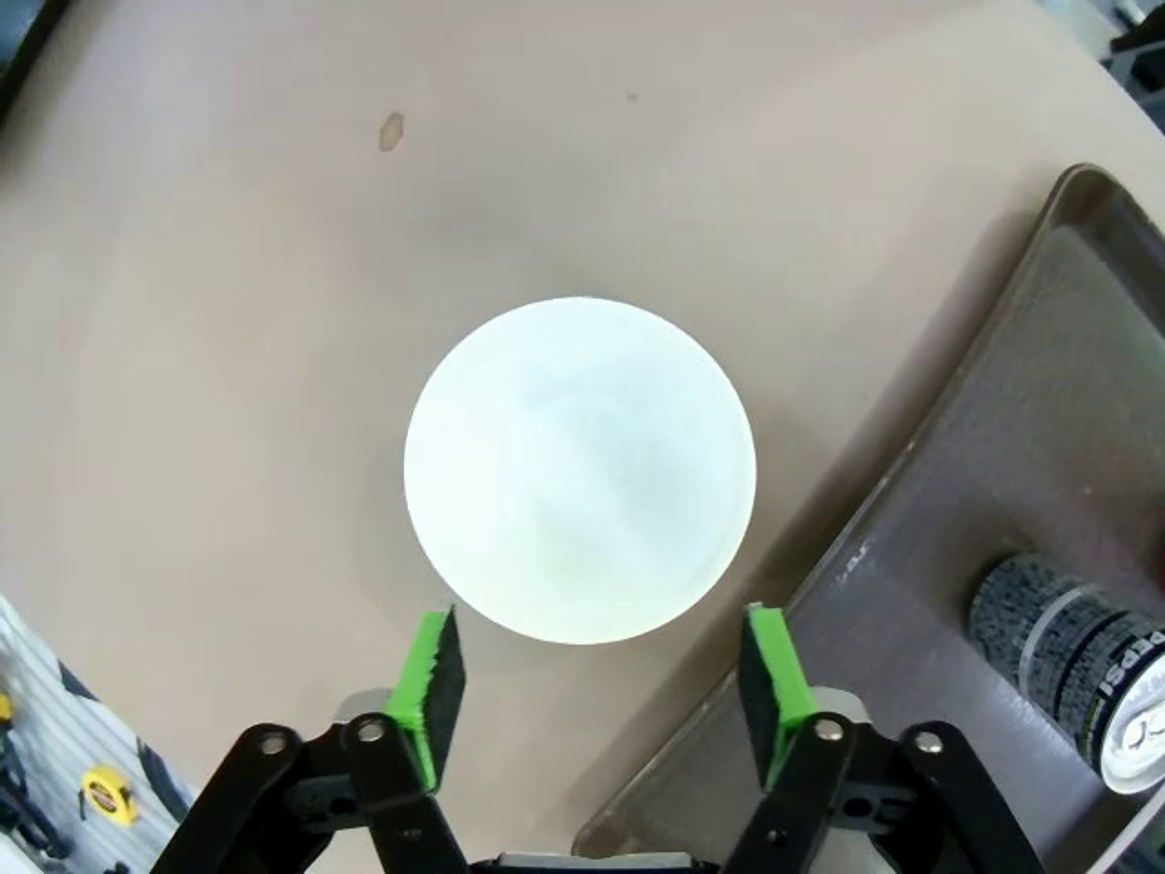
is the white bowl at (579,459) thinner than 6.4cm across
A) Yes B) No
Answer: B
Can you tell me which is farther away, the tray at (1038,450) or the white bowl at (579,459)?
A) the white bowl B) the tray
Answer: B
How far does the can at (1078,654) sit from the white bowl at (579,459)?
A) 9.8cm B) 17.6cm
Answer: B
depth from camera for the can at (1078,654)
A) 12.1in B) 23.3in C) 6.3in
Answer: C
